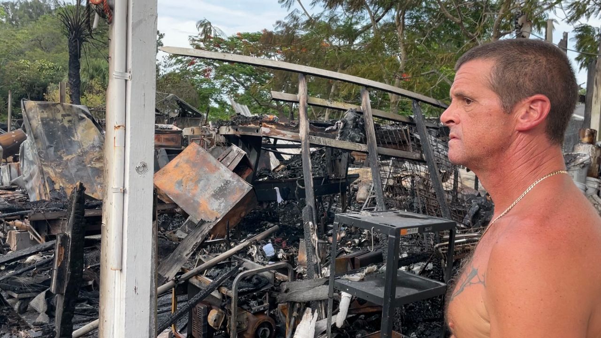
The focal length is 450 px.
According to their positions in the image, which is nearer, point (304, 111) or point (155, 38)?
point (155, 38)

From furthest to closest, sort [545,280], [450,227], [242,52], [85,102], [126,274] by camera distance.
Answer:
[85,102] → [242,52] → [450,227] → [126,274] → [545,280]

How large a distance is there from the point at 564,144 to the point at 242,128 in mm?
6056

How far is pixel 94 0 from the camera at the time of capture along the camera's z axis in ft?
6.57

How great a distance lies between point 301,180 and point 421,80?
3.83 m

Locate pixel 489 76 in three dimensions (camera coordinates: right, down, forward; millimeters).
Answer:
(587, -287, 1394)

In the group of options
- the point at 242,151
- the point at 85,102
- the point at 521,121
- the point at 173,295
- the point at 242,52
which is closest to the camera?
the point at 521,121

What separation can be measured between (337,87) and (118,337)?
525 inches

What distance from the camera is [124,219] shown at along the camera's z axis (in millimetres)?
2102

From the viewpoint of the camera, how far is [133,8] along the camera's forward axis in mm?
2031

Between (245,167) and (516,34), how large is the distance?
5335 mm

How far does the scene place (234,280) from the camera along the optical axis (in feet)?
13.1

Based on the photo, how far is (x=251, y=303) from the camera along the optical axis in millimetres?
4664

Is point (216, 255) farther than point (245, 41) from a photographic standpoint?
No

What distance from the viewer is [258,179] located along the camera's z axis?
802cm

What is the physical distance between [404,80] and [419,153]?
444 centimetres

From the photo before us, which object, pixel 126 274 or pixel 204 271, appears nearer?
pixel 126 274

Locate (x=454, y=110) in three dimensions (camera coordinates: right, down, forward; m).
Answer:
(0.52, -0.20, 1.51)

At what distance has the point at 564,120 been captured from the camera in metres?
1.35

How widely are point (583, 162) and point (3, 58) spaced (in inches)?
1506

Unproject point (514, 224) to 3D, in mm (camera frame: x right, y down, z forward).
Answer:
(570, 147, 1192)

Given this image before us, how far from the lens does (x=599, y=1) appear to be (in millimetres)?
8242

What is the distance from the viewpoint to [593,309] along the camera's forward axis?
112 centimetres
